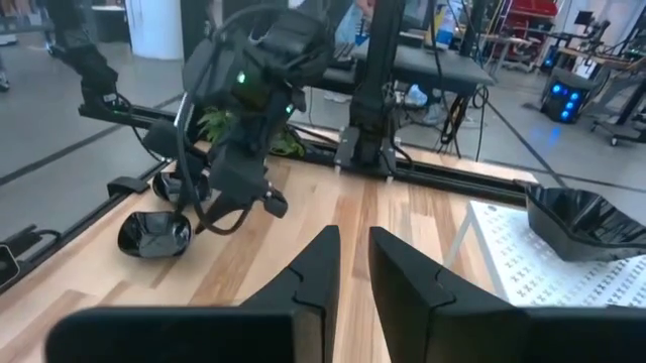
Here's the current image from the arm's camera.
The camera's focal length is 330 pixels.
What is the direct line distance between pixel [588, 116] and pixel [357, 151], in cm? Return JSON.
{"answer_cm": 539.9}

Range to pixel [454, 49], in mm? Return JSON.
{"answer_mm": 1411}

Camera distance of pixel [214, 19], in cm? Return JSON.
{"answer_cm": 58.6}

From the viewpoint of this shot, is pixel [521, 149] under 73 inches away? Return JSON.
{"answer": false}

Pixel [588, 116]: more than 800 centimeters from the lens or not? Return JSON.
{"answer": false}

